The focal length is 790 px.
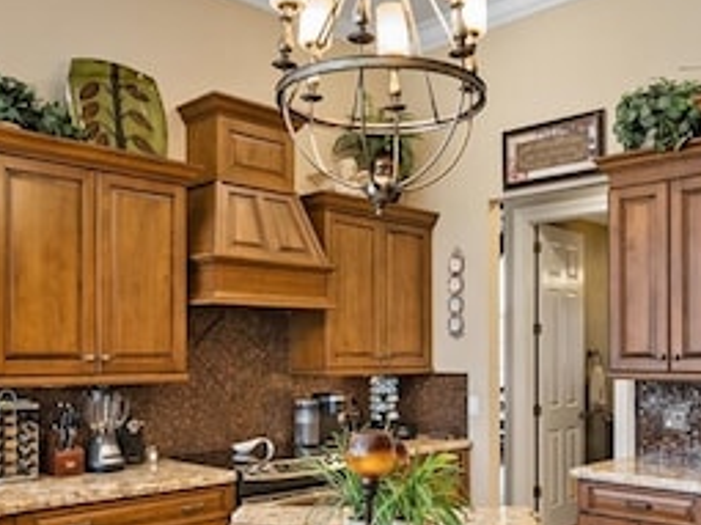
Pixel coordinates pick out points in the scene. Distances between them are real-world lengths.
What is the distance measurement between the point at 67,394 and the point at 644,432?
2999 mm

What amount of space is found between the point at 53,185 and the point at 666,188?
284 centimetres

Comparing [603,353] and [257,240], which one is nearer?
[257,240]

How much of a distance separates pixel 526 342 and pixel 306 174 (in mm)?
1781

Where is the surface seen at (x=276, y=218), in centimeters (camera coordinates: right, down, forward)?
(-40, -22, 431)

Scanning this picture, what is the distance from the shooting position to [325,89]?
5372 millimetres

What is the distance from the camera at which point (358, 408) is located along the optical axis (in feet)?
16.9

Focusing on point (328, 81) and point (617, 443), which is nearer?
point (617, 443)

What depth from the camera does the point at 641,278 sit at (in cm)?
391

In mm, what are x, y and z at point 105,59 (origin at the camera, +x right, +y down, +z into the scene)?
(-1266, -1027, 4262)

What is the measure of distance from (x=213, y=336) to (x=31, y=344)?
4.06 feet

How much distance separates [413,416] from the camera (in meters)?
5.26

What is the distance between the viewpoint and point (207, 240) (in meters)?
4.05

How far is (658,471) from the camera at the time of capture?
3.67m

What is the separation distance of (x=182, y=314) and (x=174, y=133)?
113 centimetres

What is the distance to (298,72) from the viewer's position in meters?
2.14

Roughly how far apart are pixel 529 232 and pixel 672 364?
1585 mm

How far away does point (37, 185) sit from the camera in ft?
11.4

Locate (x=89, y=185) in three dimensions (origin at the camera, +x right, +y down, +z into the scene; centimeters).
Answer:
(-117, -33, 363)

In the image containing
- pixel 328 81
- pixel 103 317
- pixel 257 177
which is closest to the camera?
pixel 103 317

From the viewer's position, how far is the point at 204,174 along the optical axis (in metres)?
4.15

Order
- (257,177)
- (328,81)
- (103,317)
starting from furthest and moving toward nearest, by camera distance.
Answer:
(328,81) > (257,177) > (103,317)
